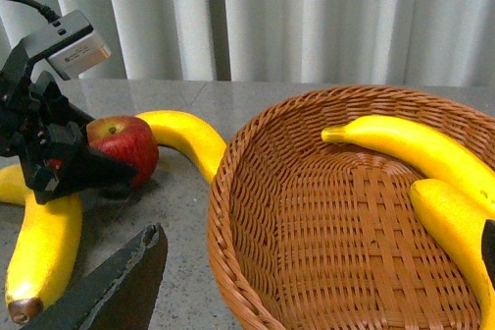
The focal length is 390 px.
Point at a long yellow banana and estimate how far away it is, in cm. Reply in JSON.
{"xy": [46, 247], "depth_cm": 26.1}
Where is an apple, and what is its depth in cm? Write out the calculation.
Position in the image: (122, 137)
Edges: (102, 118), (153, 169)
Size in pixels = √((153 - 102)² + (169 - 118)²) = 72 px
True size ≈ 6.8 cm
Depth = focal length × true size / size in pixels = 390 × 6.8 / 72 = 36.8 cm
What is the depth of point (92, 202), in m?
0.36
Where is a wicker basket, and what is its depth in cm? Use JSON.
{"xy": [329, 271], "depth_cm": 27.4}
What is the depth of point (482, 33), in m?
0.59
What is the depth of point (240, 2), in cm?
58.0
